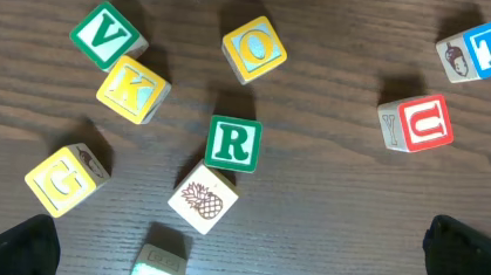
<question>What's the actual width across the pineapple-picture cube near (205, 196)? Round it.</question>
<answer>3 cm.</answer>
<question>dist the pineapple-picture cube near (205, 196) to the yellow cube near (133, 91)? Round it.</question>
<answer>7 cm.</answer>
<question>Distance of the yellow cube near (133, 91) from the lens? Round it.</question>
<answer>22 cm.</answer>
